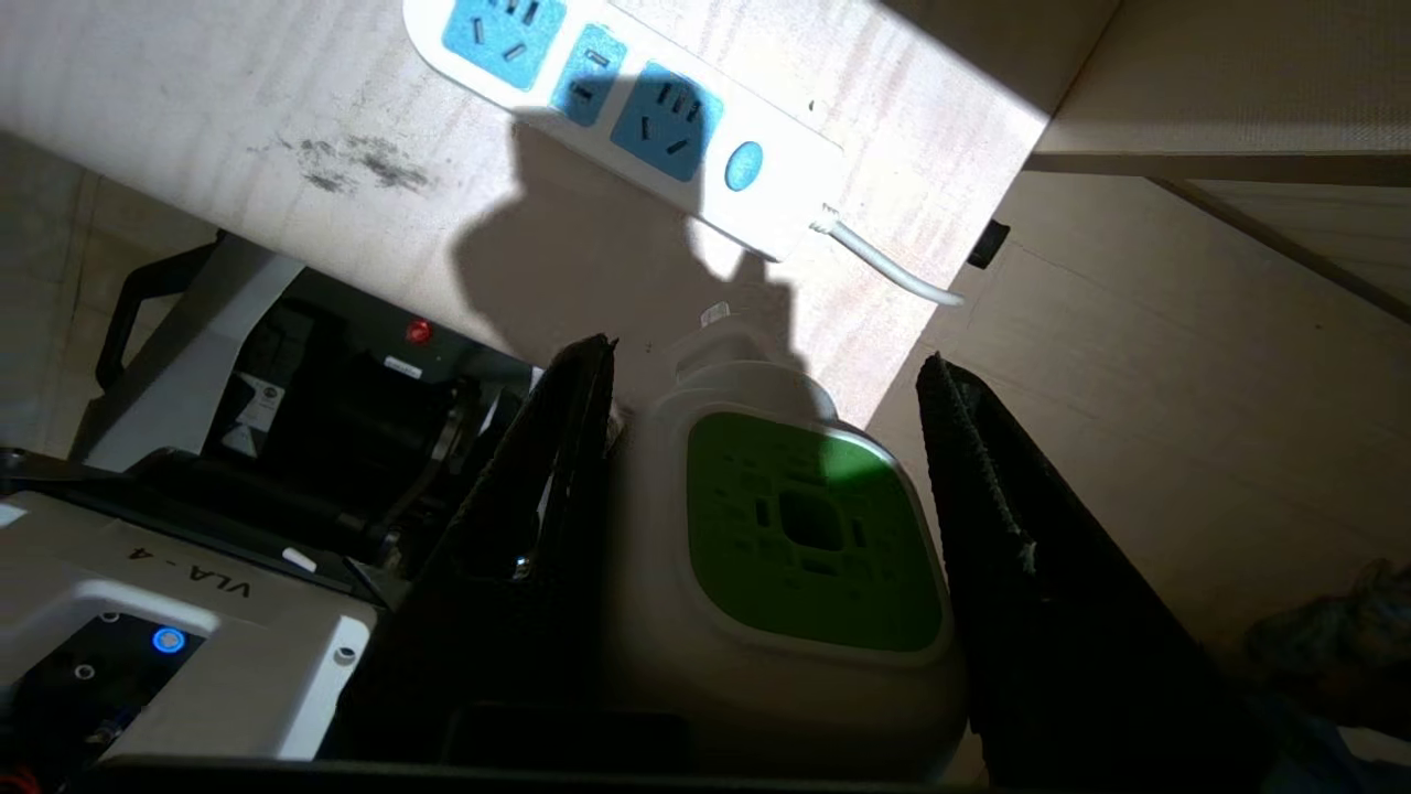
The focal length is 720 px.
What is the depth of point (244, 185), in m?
0.287
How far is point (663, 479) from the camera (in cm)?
8.7
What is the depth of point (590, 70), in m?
0.261
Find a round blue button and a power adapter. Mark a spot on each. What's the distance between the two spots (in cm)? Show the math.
Round blue button: at (746, 161), depth ≈ 27.9 cm
Power adapter: at (560, 58), depth ≈ 25.9 cm
Difference across the image ≈ 7.5 cm
Depth difference = 27.9 - 25.9 = 2.0 cm
Total distance = sqrt(difference across the image^2 + depth difference^2) = sqrt(7.5^2 + 2.0^2) = 7.8 cm
